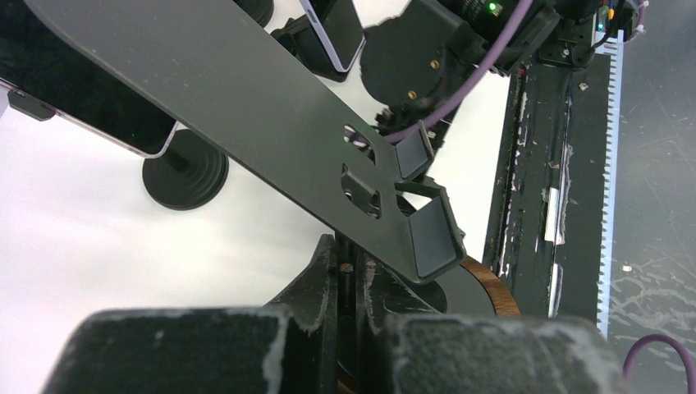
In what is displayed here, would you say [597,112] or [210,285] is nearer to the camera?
[210,285]

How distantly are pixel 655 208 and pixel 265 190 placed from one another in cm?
49.1

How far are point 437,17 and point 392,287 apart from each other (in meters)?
0.18

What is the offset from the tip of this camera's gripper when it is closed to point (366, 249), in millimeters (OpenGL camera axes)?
(5, 7, 67)

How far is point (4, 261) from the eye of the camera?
1.473 ft

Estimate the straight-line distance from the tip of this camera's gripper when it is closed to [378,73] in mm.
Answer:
127

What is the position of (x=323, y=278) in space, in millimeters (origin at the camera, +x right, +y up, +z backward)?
(-8, -22, -96)

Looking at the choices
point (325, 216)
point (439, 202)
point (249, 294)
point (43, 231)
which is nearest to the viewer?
point (325, 216)

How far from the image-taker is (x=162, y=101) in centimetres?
6.0

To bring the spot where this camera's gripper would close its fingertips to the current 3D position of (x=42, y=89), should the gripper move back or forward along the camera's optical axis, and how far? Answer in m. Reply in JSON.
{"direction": "forward", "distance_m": 0.116}

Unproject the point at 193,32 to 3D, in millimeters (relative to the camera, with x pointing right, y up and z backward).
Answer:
(-35, 37, -77)

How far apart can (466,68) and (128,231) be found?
1.455 feet

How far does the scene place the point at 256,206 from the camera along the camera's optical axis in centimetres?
45.8

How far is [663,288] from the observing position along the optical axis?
1.339 ft

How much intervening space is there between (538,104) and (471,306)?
433mm

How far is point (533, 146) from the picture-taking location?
1.532 ft

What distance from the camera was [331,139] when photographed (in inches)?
3.92

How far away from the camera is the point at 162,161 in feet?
1.52

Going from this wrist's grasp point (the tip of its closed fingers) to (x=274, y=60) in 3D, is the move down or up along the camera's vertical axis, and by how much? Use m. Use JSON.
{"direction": "up", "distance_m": 0.058}

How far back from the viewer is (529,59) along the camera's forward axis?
19.86 inches

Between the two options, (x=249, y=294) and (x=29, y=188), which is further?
(x=29, y=188)

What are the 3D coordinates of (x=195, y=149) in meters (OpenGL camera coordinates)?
(-0.209, 0.064, -0.468)

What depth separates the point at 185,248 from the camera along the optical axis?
1.461ft

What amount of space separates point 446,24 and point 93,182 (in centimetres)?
49.5

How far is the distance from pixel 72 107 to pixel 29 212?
0.29 metres

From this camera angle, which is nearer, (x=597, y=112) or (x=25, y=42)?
(x=25, y=42)

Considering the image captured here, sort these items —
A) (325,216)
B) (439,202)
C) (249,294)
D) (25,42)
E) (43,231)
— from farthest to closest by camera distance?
1. (43,231)
2. (249,294)
3. (25,42)
4. (439,202)
5. (325,216)
